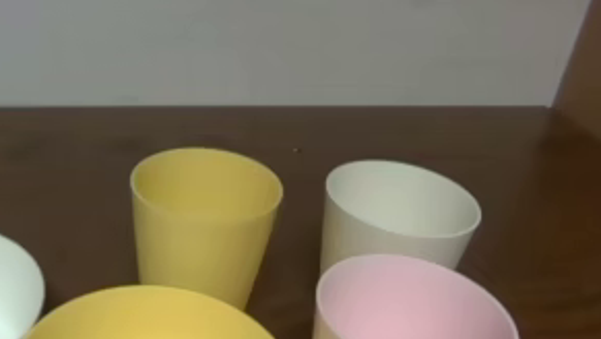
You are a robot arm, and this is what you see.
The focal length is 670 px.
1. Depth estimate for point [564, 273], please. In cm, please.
48.6 centimetres
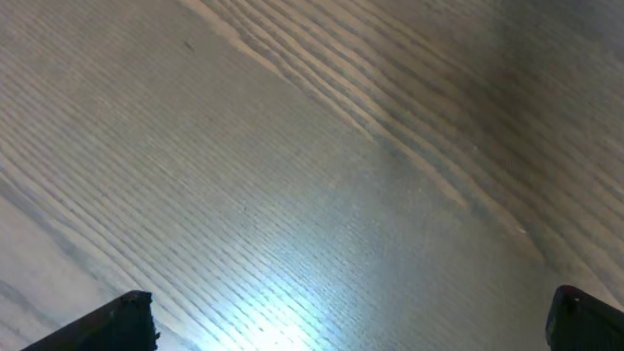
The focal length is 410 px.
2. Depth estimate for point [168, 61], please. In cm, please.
30.7 centimetres
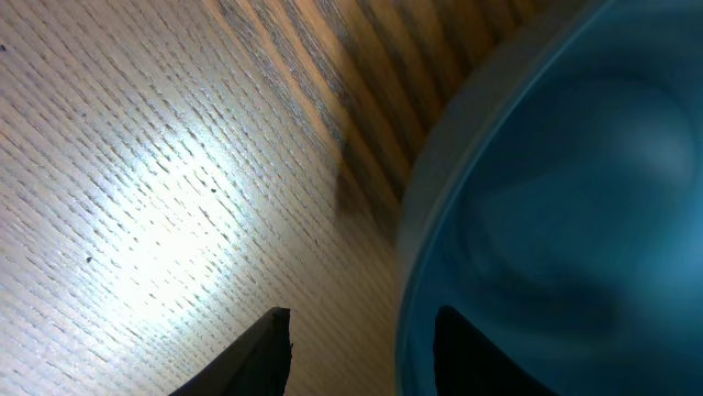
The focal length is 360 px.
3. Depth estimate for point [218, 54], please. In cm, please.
10.6 centimetres
